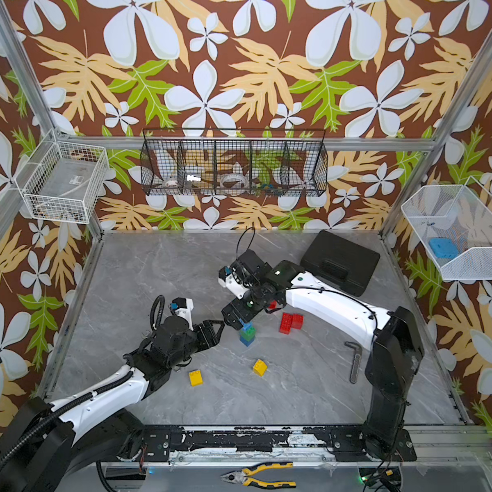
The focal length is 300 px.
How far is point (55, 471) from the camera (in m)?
0.425
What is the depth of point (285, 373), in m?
0.877
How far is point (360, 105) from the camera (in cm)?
87.7
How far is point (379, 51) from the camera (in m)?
0.769
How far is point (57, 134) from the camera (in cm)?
91.4
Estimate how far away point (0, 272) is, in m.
0.724
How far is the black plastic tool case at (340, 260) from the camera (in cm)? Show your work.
Edges: (309, 245), (370, 276)
Actual size ≈ 23.4 cm
Size in pixels = √((370 - 309)² + (276 - 245)²) = 68 px
Distance = focal length · actual size / size in pixels = 300 · 23.4 / 68 = 103.2 cm
